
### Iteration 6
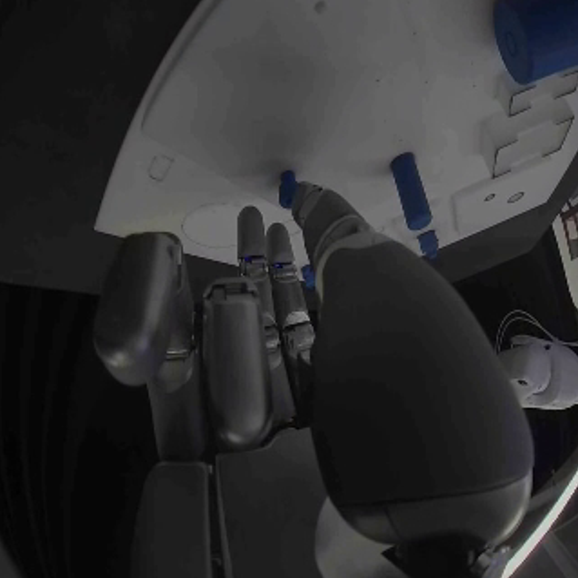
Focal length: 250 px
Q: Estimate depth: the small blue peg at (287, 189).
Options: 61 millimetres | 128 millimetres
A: 128 millimetres
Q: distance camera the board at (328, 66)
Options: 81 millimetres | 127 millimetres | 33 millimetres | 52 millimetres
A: 81 millimetres
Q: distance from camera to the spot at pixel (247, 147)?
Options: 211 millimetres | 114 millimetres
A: 114 millimetres

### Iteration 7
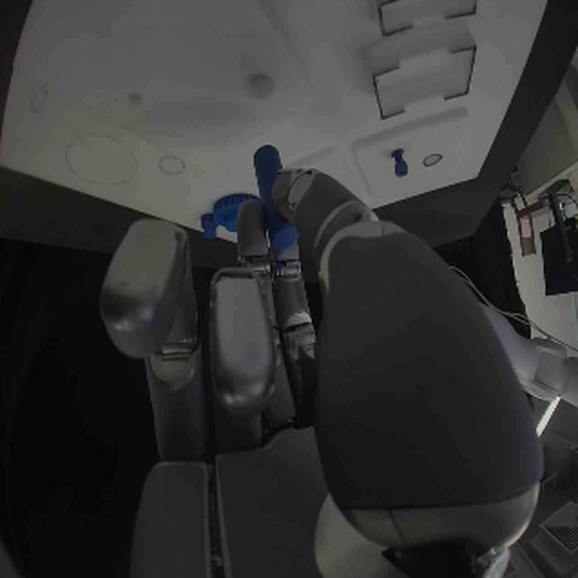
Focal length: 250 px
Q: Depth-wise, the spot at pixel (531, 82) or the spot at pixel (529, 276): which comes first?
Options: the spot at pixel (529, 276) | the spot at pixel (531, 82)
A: the spot at pixel (531, 82)
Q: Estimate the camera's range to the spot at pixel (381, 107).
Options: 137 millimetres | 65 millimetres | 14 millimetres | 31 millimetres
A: 137 millimetres
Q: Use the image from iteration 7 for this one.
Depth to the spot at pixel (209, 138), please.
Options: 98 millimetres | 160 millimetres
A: 160 millimetres
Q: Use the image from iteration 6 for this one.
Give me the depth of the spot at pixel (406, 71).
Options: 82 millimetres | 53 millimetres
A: 82 millimetres
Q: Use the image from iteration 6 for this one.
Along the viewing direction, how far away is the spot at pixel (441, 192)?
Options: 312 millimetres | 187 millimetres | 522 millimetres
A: 187 millimetres
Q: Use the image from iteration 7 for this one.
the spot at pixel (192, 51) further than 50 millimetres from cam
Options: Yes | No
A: Yes
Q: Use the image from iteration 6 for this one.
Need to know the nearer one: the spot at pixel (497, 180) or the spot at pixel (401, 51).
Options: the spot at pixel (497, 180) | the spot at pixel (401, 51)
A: the spot at pixel (401, 51)
